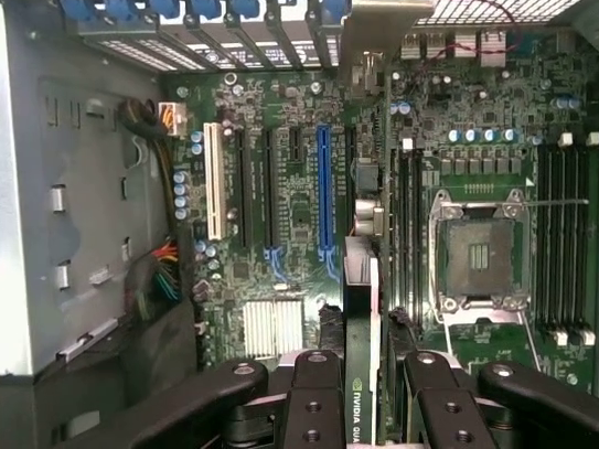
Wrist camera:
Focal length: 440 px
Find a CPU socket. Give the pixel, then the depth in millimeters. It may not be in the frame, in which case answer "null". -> (x=483, y=257), 330 millimetres
